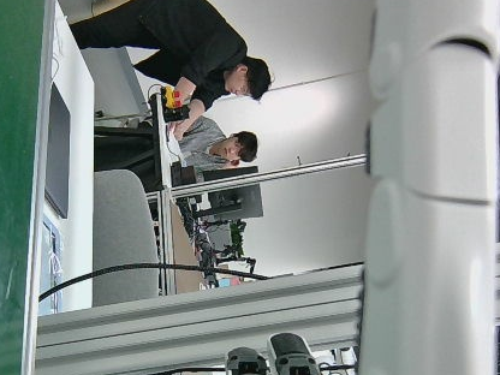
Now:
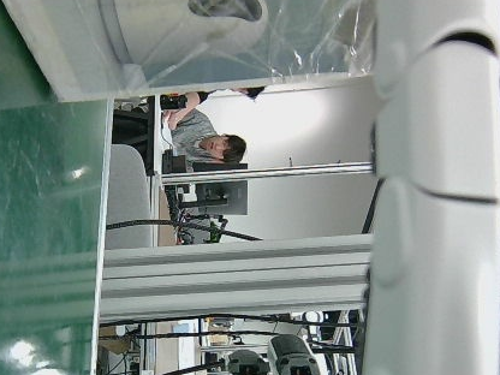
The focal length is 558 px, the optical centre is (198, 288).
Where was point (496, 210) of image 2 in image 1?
on the gripper
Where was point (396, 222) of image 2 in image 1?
on the gripper
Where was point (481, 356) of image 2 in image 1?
on the gripper
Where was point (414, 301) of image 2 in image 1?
on the gripper
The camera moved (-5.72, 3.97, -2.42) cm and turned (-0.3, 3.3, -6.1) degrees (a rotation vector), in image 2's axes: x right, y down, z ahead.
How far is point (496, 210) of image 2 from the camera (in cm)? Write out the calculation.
Match in image 1: it moves with the camera, so can't triangulate
Depth ≈ 6.9 cm
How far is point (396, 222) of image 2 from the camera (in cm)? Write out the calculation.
Match in image 1: it moves with the camera, so can't triangulate
Depth ≈ 7.1 cm
